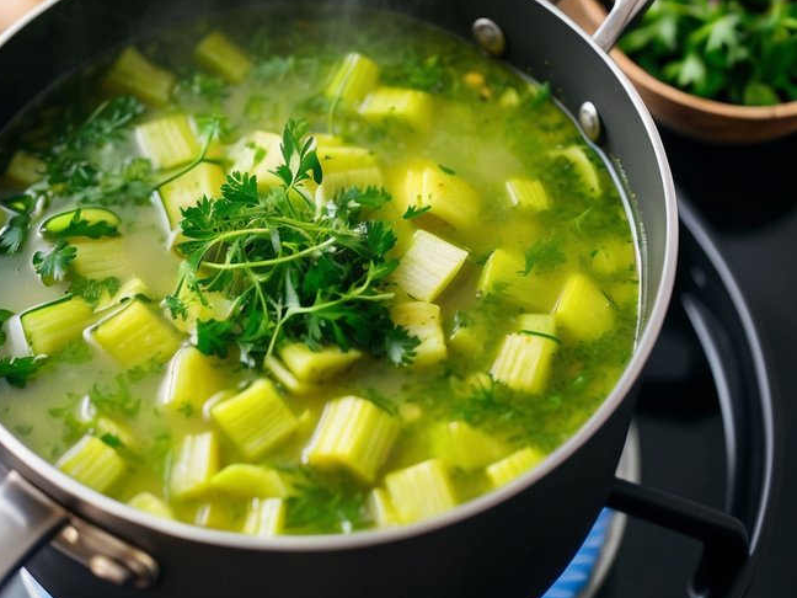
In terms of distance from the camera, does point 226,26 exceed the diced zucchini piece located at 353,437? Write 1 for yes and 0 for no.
1
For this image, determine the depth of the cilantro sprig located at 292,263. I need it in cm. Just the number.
51.6
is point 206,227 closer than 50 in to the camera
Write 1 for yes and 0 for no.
1
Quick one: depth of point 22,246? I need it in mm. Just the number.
546
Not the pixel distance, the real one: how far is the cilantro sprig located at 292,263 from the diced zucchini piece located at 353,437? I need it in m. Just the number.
0.047
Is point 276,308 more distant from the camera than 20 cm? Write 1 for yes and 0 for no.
1
